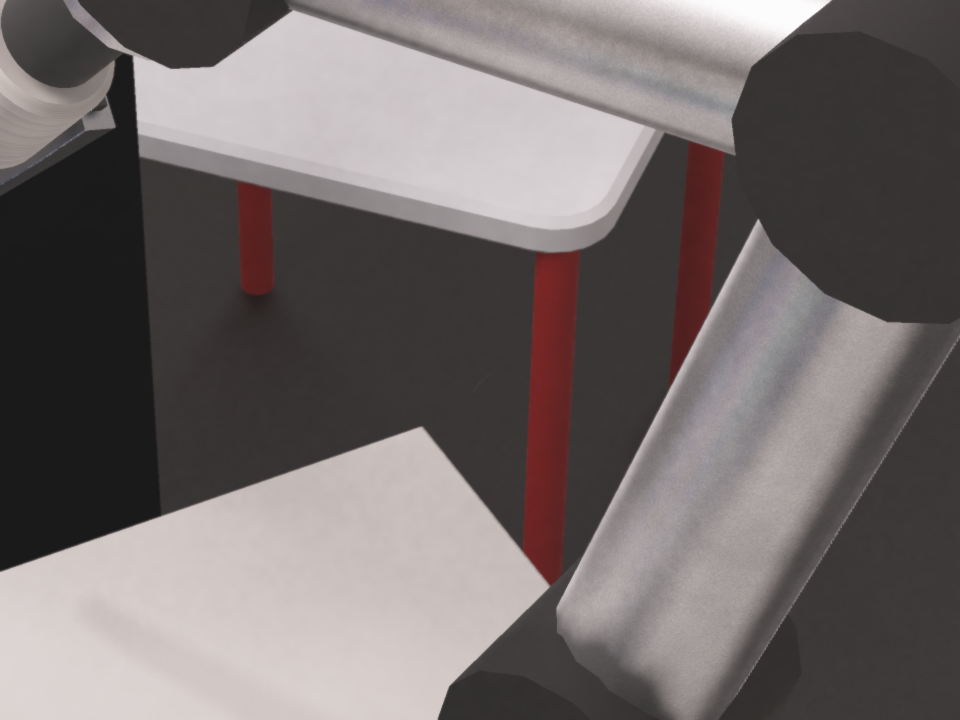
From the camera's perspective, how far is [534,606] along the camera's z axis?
110.7 centimetres

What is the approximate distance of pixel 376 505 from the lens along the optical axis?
137.3 cm

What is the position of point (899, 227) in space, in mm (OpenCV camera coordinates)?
(115, -36, 841)

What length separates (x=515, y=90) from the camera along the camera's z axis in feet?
6.66

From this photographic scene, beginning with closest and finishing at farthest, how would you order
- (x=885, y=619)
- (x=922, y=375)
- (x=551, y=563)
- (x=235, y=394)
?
(x=922, y=375)
(x=551, y=563)
(x=885, y=619)
(x=235, y=394)

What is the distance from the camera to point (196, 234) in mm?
2650

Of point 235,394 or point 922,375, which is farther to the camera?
point 235,394

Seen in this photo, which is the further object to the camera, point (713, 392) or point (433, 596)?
point (433, 596)

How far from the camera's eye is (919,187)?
0.83m

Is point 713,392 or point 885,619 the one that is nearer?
point 713,392

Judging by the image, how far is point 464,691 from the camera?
107.9 centimetres

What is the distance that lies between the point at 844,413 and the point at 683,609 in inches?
4.55

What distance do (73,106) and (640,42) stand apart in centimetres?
30.1

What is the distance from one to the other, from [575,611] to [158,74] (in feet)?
3.43

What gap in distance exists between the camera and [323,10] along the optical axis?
3.227ft

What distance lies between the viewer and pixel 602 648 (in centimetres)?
104.5

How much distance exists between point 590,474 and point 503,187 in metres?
0.52

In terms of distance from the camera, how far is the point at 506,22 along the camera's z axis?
0.92 m

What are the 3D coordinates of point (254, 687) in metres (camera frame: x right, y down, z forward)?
(-0.095, 0.138, 1.286)

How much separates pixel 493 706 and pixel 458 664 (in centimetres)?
22.6

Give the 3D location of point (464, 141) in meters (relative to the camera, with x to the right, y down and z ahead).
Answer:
(-0.010, -0.142, 1.984)

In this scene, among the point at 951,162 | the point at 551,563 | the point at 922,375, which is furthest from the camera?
the point at 551,563
